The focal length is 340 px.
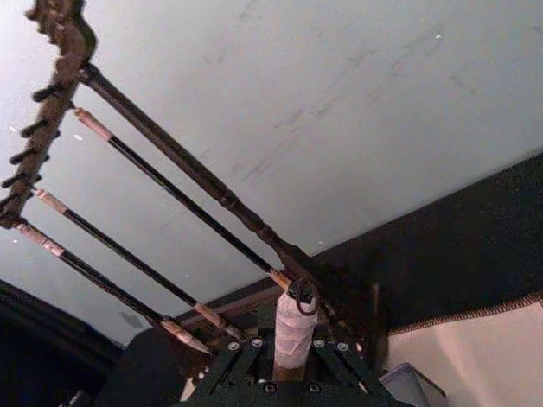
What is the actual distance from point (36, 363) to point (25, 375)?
0.111 ft

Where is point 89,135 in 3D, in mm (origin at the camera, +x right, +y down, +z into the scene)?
(-256, -96, 474)

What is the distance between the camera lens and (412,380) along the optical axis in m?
0.225

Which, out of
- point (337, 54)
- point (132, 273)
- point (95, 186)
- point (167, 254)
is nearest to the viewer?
point (337, 54)

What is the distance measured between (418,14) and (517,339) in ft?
0.865

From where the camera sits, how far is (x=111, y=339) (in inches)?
40.51

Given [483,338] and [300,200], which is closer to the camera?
[483,338]

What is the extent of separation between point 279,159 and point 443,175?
7.40 inches

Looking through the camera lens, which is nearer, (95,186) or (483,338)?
(483,338)

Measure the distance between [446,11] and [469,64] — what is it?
5.2 cm

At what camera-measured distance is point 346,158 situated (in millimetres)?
397

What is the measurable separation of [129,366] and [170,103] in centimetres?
68.6

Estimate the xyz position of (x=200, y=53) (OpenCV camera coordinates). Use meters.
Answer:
(-0.075, -0.158, 0.355)

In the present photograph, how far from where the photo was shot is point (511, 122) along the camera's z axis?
0.324 metres

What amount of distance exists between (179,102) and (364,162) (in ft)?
0.750

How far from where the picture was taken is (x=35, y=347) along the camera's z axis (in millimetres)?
922

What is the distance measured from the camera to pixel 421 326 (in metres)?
0.300

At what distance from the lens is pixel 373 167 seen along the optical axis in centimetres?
39.4

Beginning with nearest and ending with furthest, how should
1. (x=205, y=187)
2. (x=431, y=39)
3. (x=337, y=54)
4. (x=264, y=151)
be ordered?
(x=205, y=187), (x=431, y=39), (x=337, y=54), (x=264, y=151)

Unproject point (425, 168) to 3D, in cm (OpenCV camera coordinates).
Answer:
(17.2, -3.9, 37.8)

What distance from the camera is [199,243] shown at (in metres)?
0.582

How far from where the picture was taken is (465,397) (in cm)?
23.8
